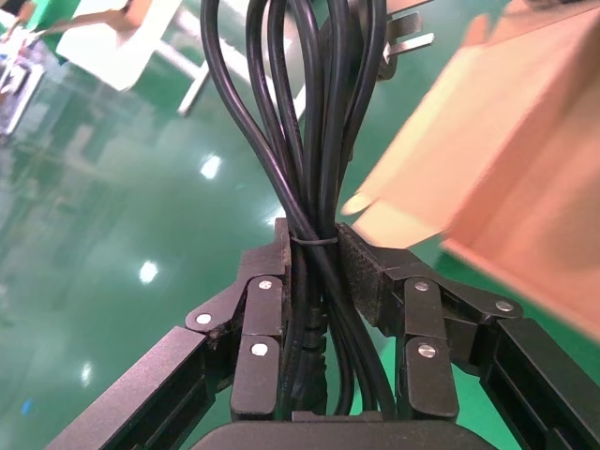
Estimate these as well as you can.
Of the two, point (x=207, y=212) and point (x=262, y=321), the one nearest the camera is point (x=262, y=321).
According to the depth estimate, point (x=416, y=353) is 9 cm from the camera.
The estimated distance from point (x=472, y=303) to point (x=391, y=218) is 33 cm.
